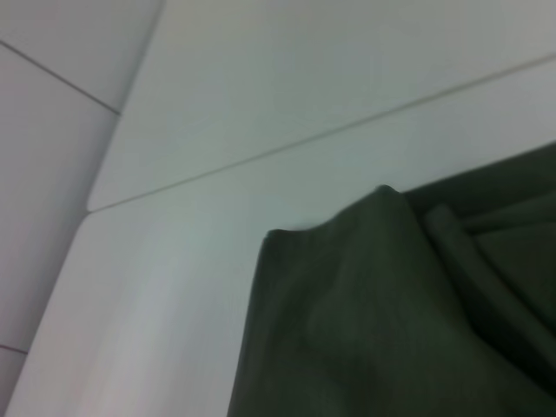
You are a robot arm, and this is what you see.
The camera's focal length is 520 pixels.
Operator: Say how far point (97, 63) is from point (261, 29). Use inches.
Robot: I'd say 14.1 in.
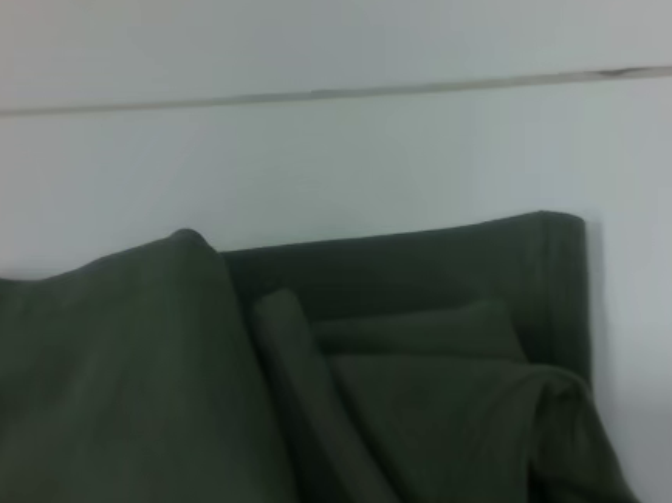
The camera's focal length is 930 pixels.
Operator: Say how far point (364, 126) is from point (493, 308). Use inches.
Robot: I'd say 4.4 in.
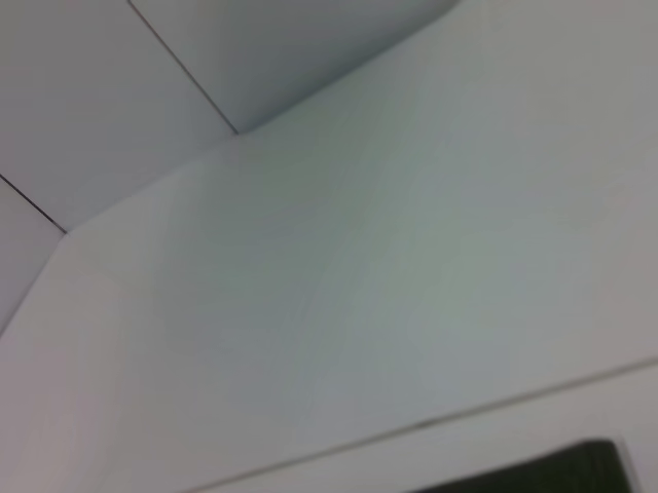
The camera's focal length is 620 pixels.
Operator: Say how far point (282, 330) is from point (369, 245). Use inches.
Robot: I'd say 4.1 in.
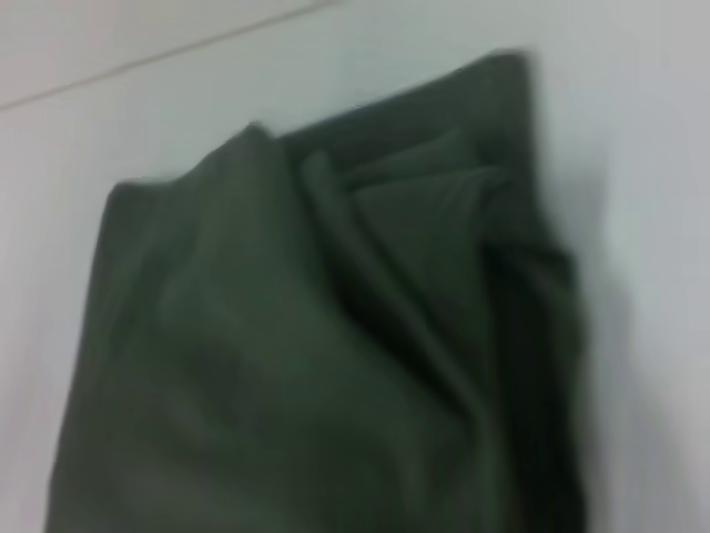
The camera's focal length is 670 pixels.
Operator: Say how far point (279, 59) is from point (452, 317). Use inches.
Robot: I'd say 8.2 in.
